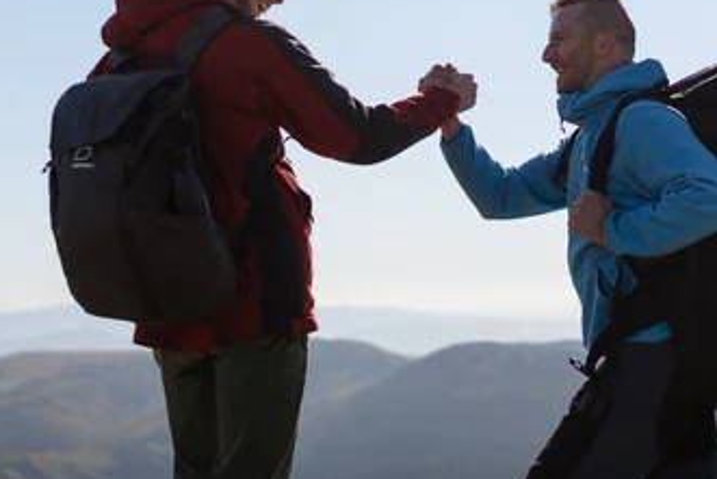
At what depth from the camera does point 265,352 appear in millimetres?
5128

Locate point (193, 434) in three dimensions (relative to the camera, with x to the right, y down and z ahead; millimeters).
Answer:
(-735, 874, 5524)

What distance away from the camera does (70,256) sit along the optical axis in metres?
4.98

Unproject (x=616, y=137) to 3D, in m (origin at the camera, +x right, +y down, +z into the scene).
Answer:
(1.06, -0.42, 4.89)

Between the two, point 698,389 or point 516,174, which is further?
point 516,174

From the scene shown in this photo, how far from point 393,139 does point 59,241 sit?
150 centimetres

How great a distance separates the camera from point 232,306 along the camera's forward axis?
16.6 feet

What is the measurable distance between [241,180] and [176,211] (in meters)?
0.37

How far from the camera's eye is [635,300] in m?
4.79

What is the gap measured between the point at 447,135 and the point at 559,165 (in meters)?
0.62

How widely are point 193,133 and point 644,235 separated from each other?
186cm

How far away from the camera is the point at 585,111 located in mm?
5160

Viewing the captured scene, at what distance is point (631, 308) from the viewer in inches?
188

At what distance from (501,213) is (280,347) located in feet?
4.92

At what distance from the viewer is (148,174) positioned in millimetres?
4867

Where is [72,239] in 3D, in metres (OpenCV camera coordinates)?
(-1.14, 0.00, 4.95)

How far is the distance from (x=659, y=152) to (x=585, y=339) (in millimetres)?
860

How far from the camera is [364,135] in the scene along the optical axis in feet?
17.4

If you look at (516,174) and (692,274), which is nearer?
(692,274)

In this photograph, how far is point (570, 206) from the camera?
195 inches
